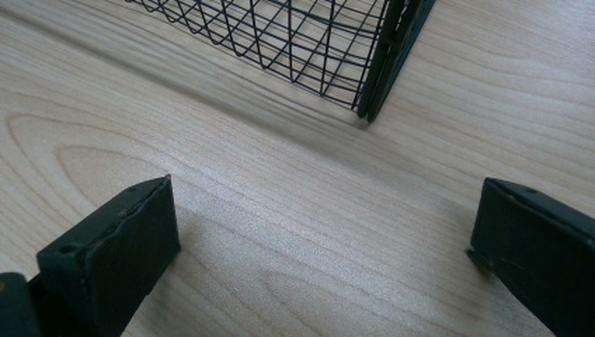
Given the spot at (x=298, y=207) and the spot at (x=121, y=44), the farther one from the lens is the spot at (x=121, y=44).
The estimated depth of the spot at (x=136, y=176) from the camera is 11.3 cm.
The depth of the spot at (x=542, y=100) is 13.1 cm.
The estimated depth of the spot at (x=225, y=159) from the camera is 11.6 cm.
